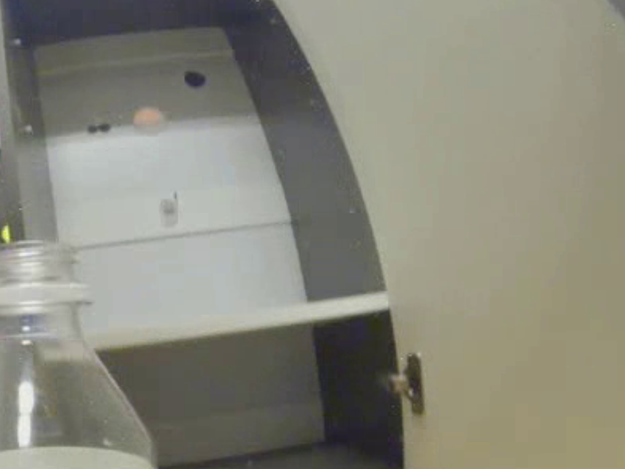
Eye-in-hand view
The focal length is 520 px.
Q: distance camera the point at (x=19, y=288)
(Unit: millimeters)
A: 104
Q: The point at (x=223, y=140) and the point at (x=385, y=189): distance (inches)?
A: 17
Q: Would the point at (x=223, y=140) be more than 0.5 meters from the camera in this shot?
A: Yes.
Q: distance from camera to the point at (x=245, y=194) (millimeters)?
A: 847
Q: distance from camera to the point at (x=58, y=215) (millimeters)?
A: 723
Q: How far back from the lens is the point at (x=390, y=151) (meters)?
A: 0.51
